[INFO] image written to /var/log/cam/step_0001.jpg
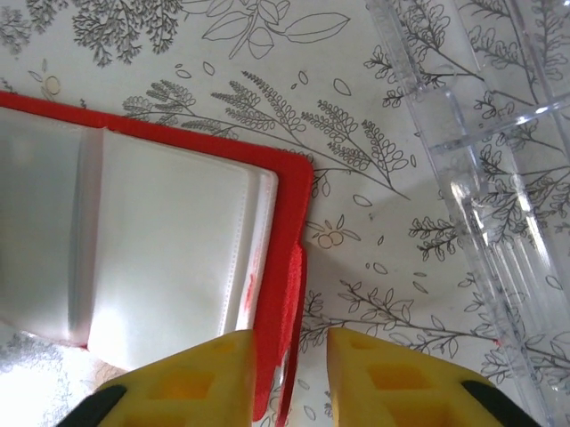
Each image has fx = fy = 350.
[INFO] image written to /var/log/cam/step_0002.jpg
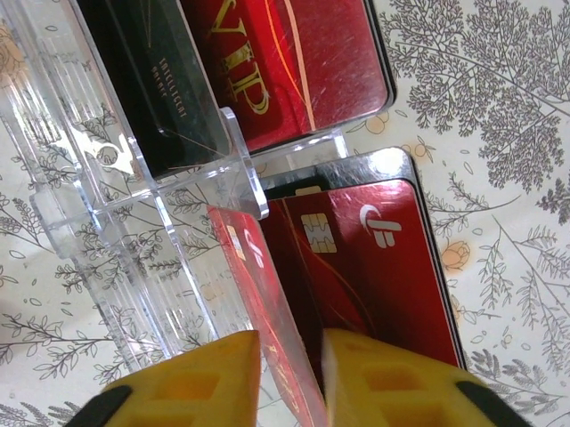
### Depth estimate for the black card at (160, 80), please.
It's about 8.7 cm away.

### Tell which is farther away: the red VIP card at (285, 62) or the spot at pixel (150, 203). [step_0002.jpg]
The spot at pixel (150, 203) is more distant.

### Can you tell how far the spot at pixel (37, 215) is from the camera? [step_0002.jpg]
Around 15.5 cm.

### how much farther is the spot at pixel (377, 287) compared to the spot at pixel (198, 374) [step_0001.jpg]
4.8 cm.

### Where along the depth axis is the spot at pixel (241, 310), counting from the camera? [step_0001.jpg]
Depth: 12.9 cm.

